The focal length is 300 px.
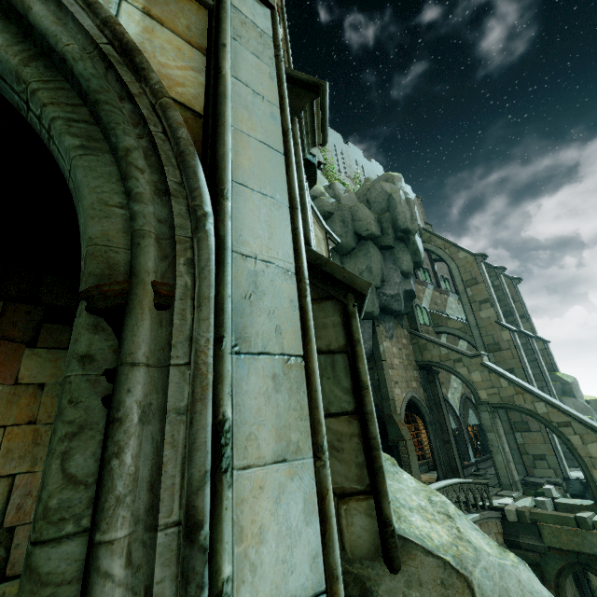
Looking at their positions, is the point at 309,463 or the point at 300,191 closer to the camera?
the point at 309,463

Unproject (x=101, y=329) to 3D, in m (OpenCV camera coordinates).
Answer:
(-0.87, 0.14, 1.32)

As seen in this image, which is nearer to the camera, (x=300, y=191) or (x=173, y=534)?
(x=173, y=534)

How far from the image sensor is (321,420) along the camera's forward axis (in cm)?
148

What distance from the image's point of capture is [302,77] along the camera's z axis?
137 inches

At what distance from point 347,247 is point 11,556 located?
19.8 metres

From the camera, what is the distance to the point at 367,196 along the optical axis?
24422mm

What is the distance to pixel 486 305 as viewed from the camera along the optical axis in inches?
904

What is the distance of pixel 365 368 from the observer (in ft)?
7.38

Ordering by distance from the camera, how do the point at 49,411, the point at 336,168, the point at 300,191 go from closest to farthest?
the point at 300,191, the point at 49,411, the point at 336,168

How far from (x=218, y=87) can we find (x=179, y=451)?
2.14m

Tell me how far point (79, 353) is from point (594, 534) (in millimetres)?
17711

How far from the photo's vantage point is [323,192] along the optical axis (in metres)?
22.5

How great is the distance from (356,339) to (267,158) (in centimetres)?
147

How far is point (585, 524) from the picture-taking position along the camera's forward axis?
11.4 metres

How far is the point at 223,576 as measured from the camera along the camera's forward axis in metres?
0.99

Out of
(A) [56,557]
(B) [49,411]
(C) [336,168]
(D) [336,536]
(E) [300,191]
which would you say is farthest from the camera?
(C) [336,168]

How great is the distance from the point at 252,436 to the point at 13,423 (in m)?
6.33

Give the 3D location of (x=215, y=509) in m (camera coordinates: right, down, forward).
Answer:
(-0.30, 0.75, 1.06)

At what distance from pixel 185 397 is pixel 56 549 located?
0.61 metres

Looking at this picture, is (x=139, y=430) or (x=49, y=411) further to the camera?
(x=49, y=411)

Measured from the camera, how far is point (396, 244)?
21.9 m

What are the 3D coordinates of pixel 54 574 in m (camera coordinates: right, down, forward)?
(-0.81, 0.91, 0.99)
